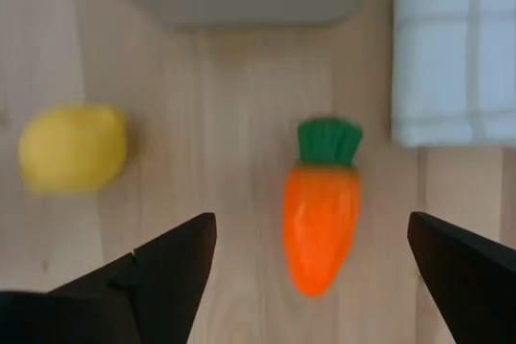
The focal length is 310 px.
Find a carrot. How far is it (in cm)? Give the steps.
Position in the image: (324, 185)
Edges: (312, 295), (330, 118)
Span in pixels = sqrt((330 - 312)^2 + (295 - 118)^2) = 178 px
True span ≈ 8.8 cm
Distance = focal length * true span / span in pixels = 310 * 8.8 / 178 = 15.3 cm
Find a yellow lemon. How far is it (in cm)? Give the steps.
Position in the image: (73, 149)
Edges: (70, 108), (74, 192)
Span in pixels = sqrt((74 - 70)^2 + (192 - 108)^2) = 84 px
True span ≈ 4.1 cm
Distance = focal length * true span / span in pixels = 310 * 4.1 / 84 = 15.1 cm
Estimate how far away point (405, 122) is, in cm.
15.7
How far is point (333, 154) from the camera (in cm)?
14.4
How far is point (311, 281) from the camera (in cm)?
15.1
